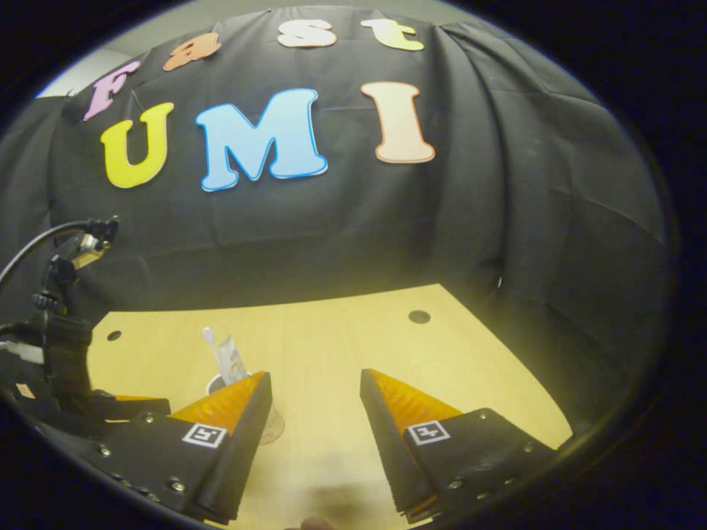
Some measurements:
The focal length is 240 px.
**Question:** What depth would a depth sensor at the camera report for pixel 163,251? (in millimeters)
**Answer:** 593

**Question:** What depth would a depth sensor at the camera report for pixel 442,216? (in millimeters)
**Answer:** 667

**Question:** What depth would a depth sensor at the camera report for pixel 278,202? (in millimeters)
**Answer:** 608

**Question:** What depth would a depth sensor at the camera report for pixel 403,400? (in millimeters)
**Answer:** 106

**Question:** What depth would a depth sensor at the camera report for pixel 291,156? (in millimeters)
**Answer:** 572

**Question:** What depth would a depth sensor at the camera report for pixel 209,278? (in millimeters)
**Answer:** 648

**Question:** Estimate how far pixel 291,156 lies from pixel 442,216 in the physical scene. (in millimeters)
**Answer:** 476

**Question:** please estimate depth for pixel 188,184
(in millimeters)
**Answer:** 549

